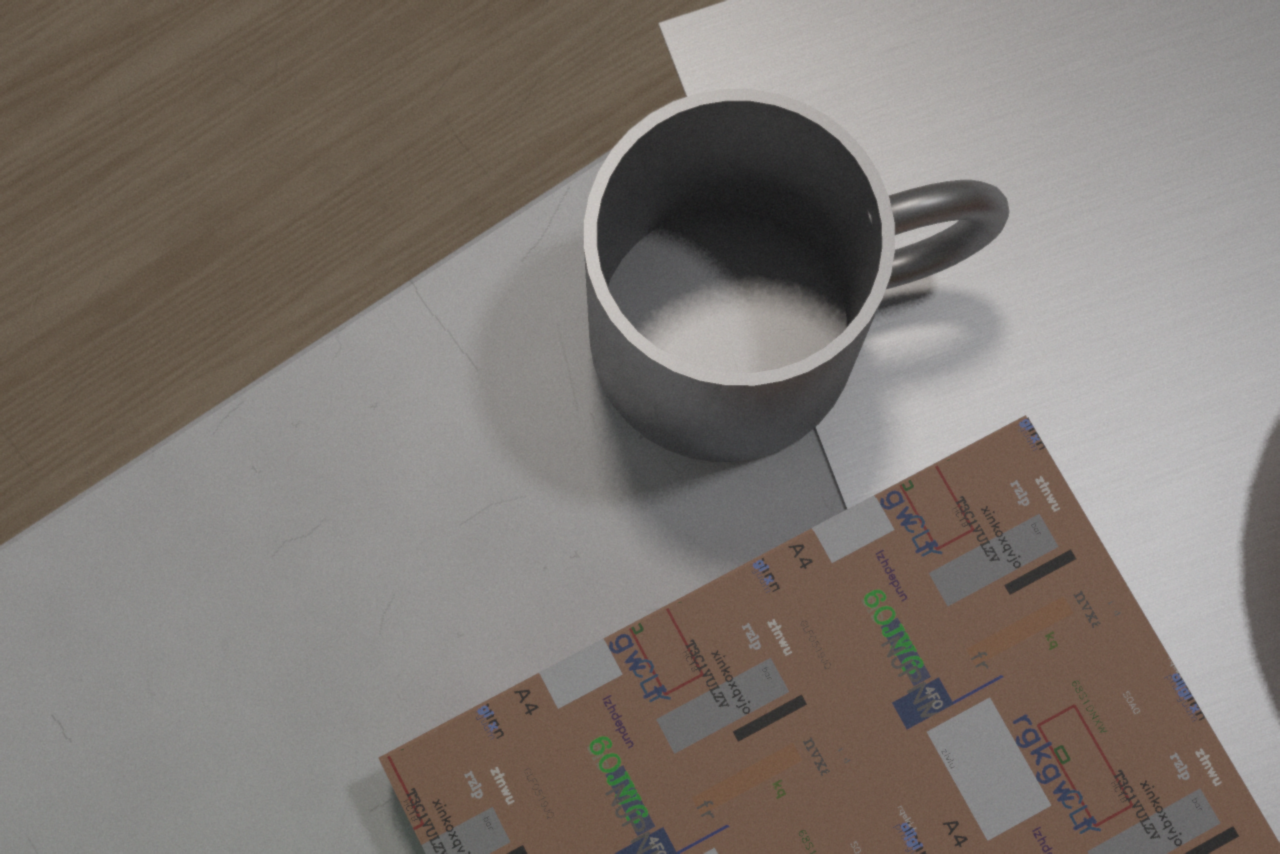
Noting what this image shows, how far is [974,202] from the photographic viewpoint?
0.514 m

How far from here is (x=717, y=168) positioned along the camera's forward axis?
55.1 cm

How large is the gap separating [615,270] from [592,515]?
6.9 cm

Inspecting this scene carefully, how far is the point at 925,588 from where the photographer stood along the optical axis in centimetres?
53.6

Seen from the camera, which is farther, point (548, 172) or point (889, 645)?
point (548, 172)

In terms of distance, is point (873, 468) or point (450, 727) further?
point (873, 468)

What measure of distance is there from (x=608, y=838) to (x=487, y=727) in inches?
1.62

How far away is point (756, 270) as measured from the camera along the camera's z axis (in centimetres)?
58.0

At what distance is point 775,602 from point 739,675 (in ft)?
0.069

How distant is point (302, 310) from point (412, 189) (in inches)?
3.84

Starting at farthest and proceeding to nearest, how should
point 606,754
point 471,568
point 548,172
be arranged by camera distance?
point 548,172
point 471,568
point 606,754

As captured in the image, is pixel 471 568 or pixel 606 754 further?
pixel 471 568

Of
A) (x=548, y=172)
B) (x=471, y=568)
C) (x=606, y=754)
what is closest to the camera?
(x=606, y=754)

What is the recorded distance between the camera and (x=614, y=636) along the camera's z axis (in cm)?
53.2

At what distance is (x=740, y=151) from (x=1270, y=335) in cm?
16.2

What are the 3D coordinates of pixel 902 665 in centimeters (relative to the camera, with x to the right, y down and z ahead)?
(6.7, 6.1, 53.1)

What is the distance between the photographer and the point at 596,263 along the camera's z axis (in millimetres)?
495

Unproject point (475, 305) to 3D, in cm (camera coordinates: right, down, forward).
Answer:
(-4.6, -3.4, 58.3)

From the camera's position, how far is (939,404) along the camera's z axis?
0.576 metres

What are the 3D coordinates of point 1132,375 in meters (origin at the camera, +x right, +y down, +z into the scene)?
(0.137, -0.014, 0.578)

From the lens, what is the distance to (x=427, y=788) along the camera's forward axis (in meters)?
0.523

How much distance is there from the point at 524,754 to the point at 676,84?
30.93 inches

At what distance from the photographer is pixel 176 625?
1.844ft
